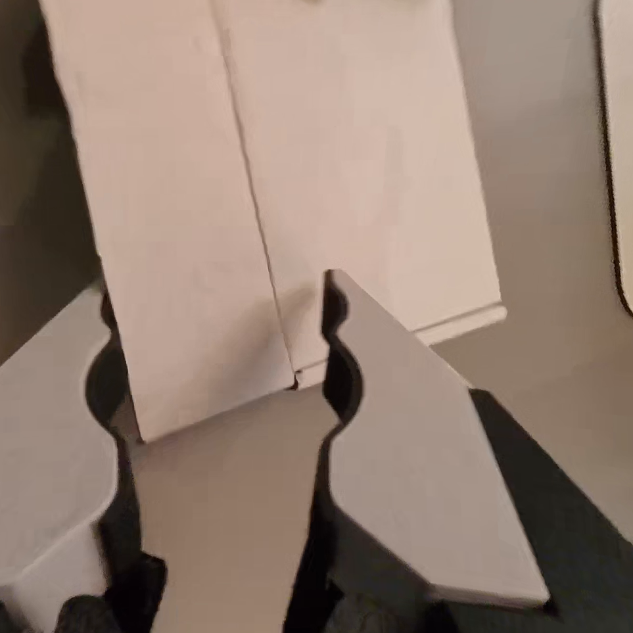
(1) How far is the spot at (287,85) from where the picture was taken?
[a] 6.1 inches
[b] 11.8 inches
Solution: [a] 6.1 inches
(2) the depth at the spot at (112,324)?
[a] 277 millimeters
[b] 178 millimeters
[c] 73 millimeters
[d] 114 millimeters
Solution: [d] 114 millimeters
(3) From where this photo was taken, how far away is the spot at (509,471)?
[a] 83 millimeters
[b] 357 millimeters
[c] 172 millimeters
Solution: [a] 83 millimeters
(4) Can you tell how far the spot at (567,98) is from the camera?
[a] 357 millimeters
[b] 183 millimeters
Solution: [a] 357 millimeters
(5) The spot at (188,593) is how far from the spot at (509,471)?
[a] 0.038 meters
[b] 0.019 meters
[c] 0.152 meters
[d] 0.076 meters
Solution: [c] 0.152 meters
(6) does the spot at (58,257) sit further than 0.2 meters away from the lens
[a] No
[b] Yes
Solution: [a] No
